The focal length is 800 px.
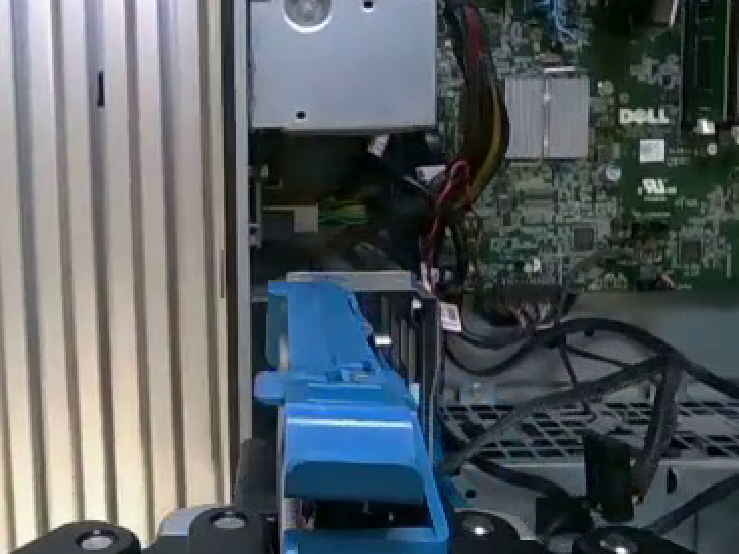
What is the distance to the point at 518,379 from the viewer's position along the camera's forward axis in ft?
1.535

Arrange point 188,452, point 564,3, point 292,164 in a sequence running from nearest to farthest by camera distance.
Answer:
point 292,164
point 564,3
point 188,452

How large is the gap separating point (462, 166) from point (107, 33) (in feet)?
0.706

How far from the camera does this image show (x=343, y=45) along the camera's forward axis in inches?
10.64

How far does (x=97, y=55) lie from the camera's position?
0.432 m

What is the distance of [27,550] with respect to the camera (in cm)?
10.1

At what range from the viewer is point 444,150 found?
1.294 ft

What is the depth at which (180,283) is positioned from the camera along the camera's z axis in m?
0.454

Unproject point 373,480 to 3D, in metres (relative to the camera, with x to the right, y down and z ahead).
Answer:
(0.000, 0.028, 0.113)

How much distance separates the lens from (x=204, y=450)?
0.471m

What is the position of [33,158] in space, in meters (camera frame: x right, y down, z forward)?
(-0.192, -0.068, 0.435)

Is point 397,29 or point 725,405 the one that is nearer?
point 397,29

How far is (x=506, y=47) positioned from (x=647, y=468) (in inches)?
8.59

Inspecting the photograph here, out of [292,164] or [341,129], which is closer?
[341,129]

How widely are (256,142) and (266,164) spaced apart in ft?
0.046

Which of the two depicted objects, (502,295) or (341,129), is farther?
(502,295)

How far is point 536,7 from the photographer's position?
42.5 cm

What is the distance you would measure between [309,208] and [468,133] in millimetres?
83

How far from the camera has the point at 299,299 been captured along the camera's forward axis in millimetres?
203

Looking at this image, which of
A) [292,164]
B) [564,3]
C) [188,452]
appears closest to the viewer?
[292,164]

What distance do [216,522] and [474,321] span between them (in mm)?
351

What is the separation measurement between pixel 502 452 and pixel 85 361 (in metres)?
0.236

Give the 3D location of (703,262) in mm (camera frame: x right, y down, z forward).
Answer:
(181, -9, 461)
